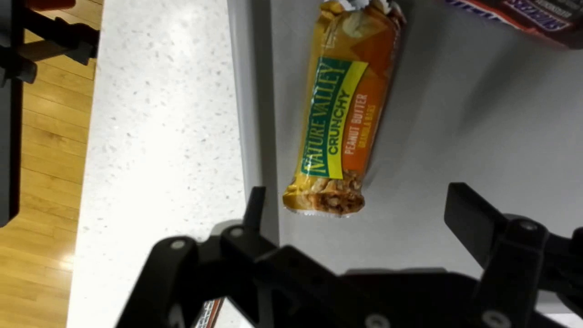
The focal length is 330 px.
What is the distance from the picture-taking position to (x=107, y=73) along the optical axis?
0.632 ft

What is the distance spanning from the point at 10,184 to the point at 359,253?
33.5 cm

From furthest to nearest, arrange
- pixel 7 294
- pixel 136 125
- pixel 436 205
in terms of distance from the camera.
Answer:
pixel 7 294, pixel 436 205, pixel 136 125

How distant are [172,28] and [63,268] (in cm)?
167.7

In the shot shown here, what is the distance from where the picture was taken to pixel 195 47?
7.35 inches

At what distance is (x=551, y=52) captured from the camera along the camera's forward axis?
0.615 feet

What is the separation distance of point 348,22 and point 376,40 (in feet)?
0.053

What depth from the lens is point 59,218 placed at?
1330 mm

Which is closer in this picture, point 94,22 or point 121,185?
point 121,185

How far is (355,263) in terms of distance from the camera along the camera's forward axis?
0.850 ft

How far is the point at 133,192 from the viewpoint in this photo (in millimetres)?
230

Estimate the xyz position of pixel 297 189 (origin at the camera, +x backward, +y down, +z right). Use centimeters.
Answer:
(-20.3, 1.8, 0.2)

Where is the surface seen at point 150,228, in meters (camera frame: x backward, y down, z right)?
(-0.244, 0.050, -0.105)

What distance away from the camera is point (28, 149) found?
1.186 meters

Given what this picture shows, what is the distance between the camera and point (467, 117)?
0.205 m

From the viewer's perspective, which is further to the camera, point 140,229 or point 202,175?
point 140,229

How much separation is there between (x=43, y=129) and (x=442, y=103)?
1349mm
